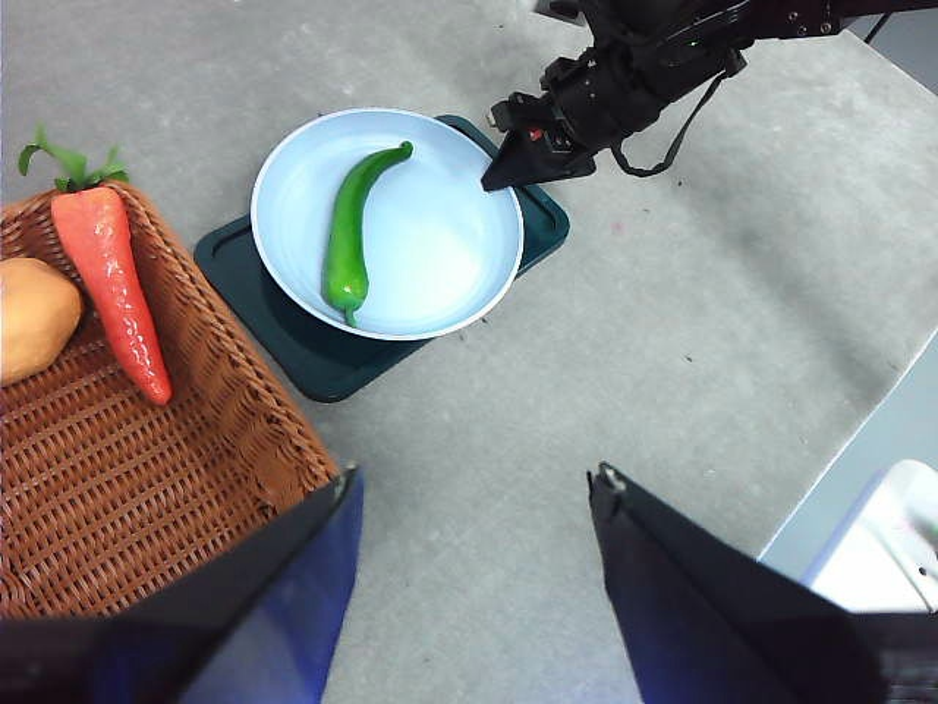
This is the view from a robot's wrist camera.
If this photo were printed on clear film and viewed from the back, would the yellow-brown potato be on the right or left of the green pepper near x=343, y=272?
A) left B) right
B)
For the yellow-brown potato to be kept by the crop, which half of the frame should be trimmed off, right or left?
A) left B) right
B)
